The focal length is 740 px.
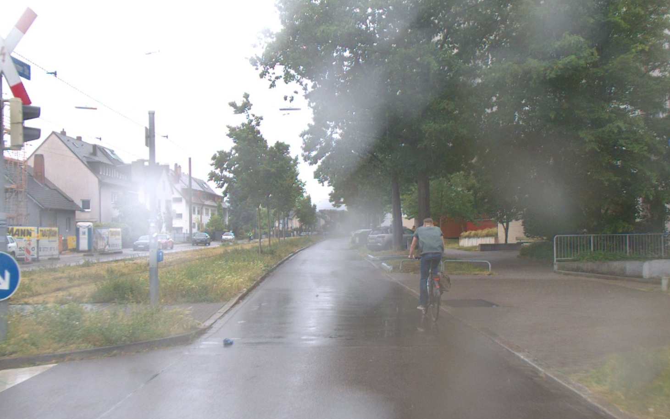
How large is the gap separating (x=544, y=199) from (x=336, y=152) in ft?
47.1

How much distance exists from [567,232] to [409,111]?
7.32 m

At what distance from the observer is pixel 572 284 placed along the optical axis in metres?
19.7

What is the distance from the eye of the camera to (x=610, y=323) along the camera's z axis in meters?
11.6

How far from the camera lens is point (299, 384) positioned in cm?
739

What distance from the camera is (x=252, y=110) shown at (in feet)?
116

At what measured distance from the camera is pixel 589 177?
2611 centimetres

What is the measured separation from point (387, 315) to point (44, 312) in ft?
17.7

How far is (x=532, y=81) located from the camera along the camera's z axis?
75.9 feet

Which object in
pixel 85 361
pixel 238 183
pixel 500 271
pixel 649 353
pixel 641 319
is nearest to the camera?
pixel 649 353

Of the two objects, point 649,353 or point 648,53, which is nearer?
point 649,353

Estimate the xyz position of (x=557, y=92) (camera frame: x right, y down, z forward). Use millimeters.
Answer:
(8221, -4102, 27395)

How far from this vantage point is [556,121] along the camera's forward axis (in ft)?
92.4

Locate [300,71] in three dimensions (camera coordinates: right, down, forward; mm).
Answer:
(-1225, -4615, 26105)

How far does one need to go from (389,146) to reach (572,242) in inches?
310

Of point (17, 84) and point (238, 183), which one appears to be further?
point (238, 183)

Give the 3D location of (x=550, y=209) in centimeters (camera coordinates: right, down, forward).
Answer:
(875, 2, 3003)

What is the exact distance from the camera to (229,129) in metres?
35.2

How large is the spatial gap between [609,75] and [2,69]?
23.7 m

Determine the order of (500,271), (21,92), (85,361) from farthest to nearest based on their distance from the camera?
1. (500,271)
2. (21,92)
3. (85,361)

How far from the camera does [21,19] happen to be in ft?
31.0

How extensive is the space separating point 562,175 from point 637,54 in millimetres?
4786

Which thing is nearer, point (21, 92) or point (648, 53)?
point (21, 92)
